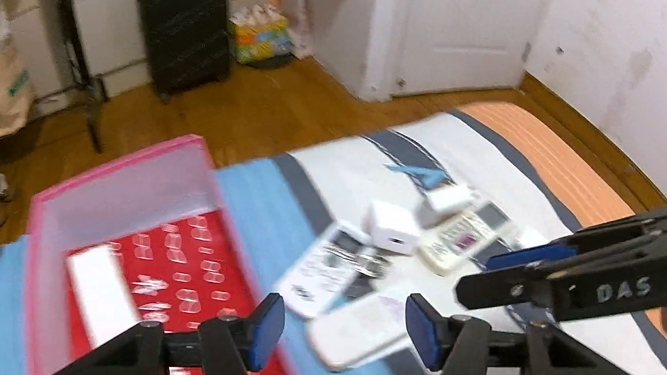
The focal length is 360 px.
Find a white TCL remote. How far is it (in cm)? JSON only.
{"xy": [325, 270], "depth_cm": 36.7}
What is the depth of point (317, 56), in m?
1.632
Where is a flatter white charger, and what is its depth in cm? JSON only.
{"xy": [391, 227], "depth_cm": 37.8}
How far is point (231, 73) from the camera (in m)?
1.501
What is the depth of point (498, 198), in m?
0.476
